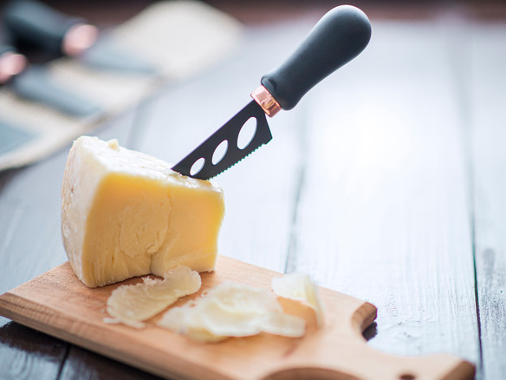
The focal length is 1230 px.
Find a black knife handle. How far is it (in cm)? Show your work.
Pixel: (319, 55)
Opposite edges: (273, 96), (364, 13)
Size in the image = sqrt((364 - 273)^2 + (96 - 13)^2) = 123 px
True size: about 7.9 cm
Depth = focal length * true size / size in the image = 1230 * 7.9 / 123 = 79.0 cm
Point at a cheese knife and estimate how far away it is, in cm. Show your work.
Pixel: (283, 90)
Opposite edges: (188, 175), (363, 14)
Size in the image = sqrt((363 - 188)^2 + (175 - 14)^2) = 238 px
True size: about 15.2 cm
Depth = focal length * true size / size in the image = 1230 * 15.2 / 238 = 78.6 cm
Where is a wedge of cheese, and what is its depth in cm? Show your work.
Pixel: (134, 214)
Opposite edges: (61, 192), (216, 240)
Size in the image = sqrt((216 - 61)^2 + (240 - 192)^2) = 162 px
True size: about 10.4 cm
Depth = focal length * true size / size in the image = 1230 * 10.4 / 162 = 79.0 cm
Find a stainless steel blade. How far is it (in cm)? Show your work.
Pixel: (231, 147)
Opposite edges: (184, 174), (265, 116)
Size in the image = sqrt((265 - 184)^2 + (174 - 116)^2) = 100 px
True size: about 6.6 cm
Depth = focal length * true size / size in the image = 1230 * 6.6 / 100 = 81.2 cm
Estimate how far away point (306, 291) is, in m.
0.76
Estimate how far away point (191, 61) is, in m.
1.22
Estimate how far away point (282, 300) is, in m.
0.78
